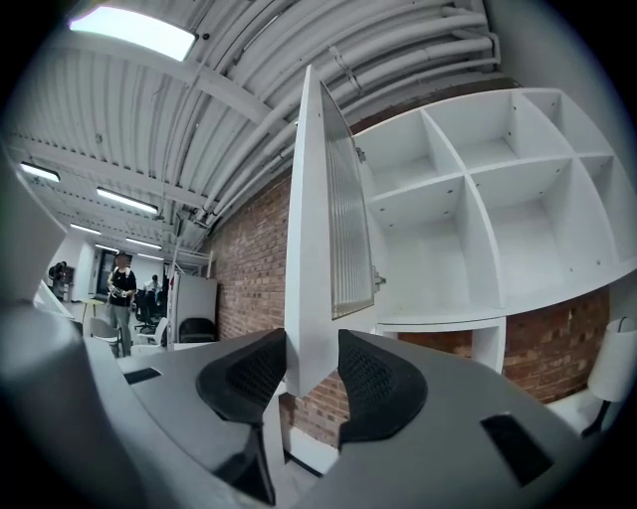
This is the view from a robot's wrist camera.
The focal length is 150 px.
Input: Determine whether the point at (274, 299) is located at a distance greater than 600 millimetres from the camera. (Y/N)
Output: Y
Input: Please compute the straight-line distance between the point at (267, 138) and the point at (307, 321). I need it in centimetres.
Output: approx. 163.1 centimetres
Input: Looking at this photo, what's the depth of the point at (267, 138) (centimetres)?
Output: approx. 116.8 centimetres
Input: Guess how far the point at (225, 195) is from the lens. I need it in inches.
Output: approx. 63.9 inches
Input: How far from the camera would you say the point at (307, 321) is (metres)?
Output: approx. 0.104 metres
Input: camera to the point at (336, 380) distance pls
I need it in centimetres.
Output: approx. 62.6 centimetres
